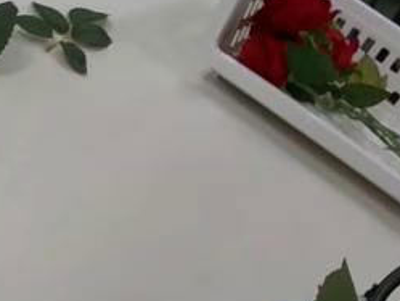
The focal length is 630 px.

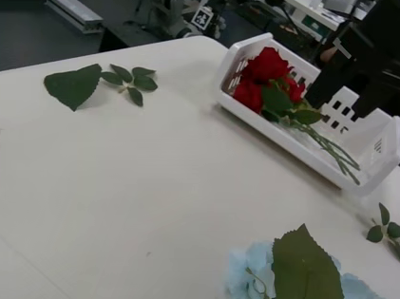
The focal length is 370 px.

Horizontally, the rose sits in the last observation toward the right.
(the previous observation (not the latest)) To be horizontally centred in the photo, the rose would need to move left.
